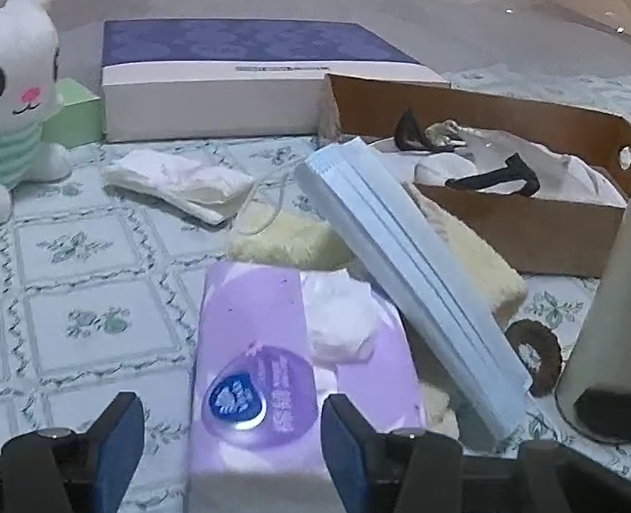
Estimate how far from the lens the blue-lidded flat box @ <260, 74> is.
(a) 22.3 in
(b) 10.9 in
(a)
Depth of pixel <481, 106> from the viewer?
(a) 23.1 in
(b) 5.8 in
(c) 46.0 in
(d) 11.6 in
(a)
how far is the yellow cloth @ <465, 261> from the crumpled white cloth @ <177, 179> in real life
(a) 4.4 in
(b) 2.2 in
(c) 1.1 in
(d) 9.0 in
(d)
